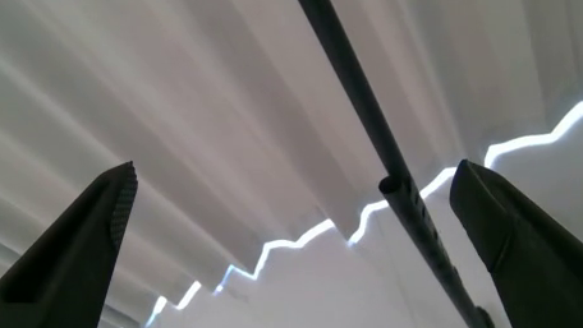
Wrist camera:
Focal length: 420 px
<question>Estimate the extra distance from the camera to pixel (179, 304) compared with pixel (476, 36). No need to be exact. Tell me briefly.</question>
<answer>The gap is 47 centimetres.</answer>
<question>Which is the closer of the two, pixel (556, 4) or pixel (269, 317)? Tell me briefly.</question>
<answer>That's pixel (556, 4).</answer>
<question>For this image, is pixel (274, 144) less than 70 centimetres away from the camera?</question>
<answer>Nope</answer>
